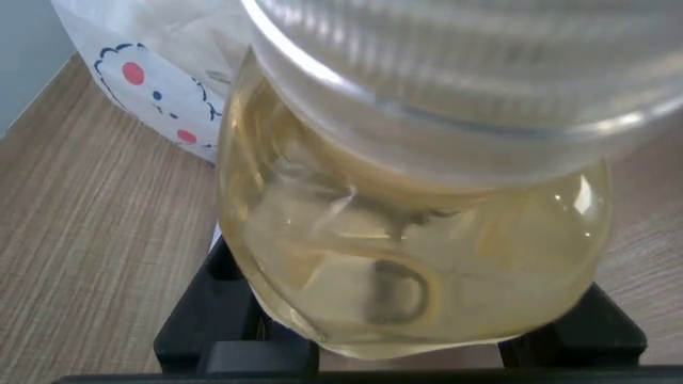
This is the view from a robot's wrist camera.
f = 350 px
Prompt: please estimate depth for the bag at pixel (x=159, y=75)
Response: 9 inches.

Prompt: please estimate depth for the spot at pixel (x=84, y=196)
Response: 8 inches.

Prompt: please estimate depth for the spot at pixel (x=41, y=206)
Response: 7 inches.

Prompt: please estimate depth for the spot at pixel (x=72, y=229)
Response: 7 inches.

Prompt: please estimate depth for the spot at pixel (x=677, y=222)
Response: 12 inches.

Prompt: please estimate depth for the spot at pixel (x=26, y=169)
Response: 7 inches.

